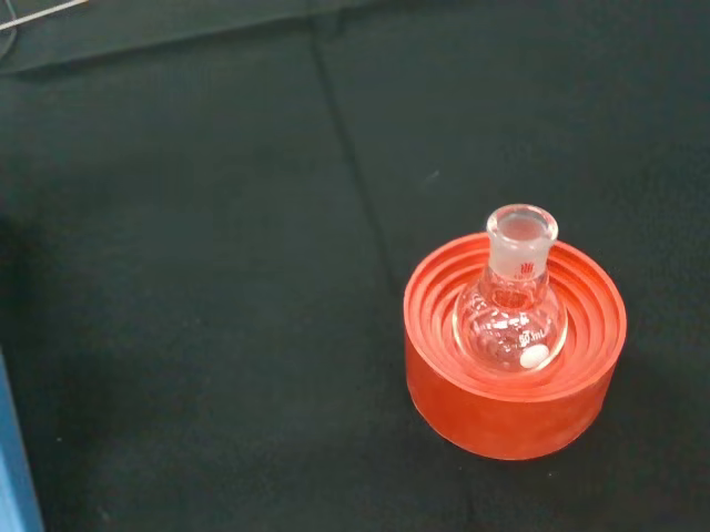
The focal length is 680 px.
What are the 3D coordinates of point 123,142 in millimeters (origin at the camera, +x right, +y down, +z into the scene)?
(-160, -85, 465)

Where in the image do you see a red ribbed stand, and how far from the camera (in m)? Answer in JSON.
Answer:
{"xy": [505, 395], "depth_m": 0.268}

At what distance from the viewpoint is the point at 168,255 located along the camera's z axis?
39.5cm

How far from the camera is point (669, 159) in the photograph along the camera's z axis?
0.416m

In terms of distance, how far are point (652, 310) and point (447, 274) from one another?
0.113 m

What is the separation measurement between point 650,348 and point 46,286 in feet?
1.062

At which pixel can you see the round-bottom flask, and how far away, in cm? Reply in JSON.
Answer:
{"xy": [511, 309], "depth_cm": 27.8}

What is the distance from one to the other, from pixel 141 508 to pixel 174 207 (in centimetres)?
18.8

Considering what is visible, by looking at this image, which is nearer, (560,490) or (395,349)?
(560,490)

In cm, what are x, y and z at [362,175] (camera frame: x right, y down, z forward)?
(0.2, -5.8, 42.7)

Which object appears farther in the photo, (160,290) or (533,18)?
(533,18)

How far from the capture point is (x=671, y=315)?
0.343m

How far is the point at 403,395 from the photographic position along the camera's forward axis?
1.066 feet

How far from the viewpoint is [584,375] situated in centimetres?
27.3

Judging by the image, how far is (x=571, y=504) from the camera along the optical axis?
0.936 ft

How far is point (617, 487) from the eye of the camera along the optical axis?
11.37 inches

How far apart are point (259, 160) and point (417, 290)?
183 mm

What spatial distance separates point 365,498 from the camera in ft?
0.964
